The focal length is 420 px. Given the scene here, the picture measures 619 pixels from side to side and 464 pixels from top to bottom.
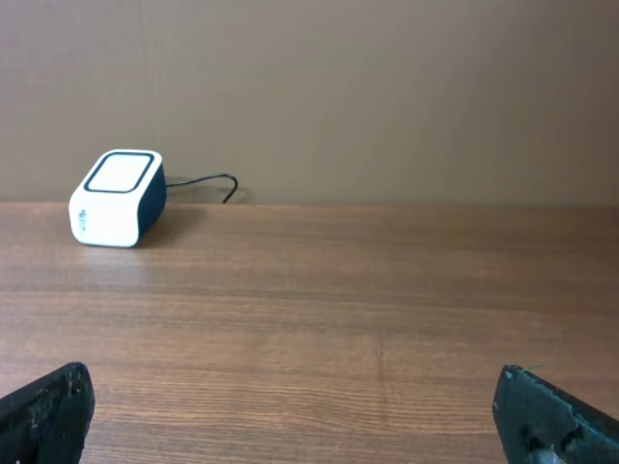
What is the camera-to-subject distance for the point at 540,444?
0.08m

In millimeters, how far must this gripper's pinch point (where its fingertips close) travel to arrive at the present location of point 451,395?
264

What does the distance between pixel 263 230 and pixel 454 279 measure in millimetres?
243

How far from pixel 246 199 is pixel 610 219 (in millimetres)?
520

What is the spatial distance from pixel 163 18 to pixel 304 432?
511 mm

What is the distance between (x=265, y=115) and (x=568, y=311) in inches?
16.89

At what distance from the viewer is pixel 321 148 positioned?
23.76 inches

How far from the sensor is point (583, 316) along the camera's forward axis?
1.329 ft

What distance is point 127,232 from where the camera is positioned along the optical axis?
49.4 centimetres

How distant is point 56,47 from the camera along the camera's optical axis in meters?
0.54

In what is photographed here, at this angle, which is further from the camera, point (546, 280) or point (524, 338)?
point (546, 280)

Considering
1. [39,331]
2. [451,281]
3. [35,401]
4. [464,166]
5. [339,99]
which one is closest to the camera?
[35,401]

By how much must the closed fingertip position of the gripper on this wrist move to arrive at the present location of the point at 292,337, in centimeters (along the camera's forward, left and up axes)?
(27.5, 1.2, -5.8)

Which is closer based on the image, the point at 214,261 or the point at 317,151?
the point at 214,261

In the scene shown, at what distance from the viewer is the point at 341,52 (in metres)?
0.54

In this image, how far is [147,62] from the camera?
550 millimetres

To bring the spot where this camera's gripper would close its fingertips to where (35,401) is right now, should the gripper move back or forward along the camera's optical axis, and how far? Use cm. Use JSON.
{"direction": "back", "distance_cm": 2.2}

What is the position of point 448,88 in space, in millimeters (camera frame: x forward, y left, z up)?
(563, -185, 192)

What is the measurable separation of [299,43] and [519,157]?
0.35m

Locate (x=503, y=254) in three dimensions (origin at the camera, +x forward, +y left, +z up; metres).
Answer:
(0.503, -0.230, -0.027)

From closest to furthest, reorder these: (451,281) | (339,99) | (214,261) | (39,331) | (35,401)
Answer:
(35,401)
(39,331)
(451,281)
(214,261)
(339,99)

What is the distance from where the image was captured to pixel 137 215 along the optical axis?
1.605 feet

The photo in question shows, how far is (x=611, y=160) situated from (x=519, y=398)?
0.66 meters

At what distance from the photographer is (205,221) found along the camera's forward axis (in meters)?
0.57

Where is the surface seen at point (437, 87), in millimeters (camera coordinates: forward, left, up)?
(562, -171, 194)

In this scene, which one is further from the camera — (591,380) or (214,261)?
(214,261)

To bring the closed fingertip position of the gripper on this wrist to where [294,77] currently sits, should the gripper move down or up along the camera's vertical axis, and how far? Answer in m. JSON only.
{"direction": "up", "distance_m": 0.241}
